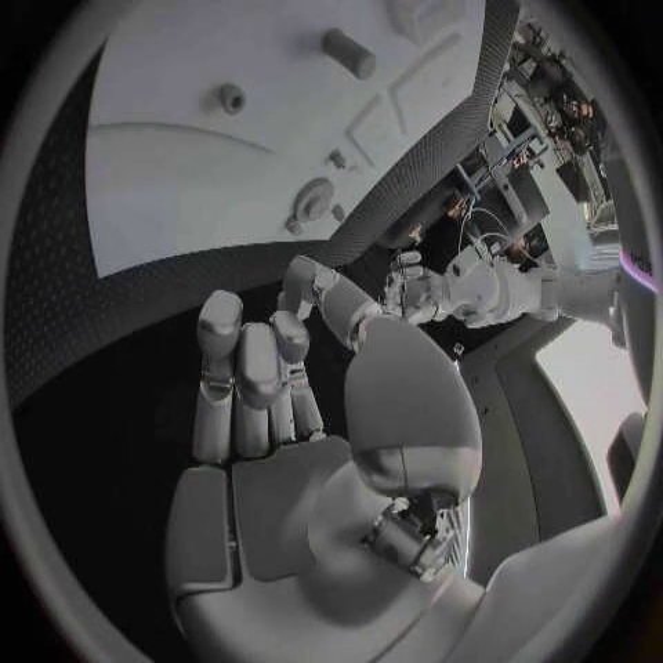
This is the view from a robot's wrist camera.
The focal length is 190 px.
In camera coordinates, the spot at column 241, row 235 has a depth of 200 mm.
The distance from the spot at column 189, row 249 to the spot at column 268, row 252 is 137 mm.
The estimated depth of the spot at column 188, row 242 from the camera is 146 mm.
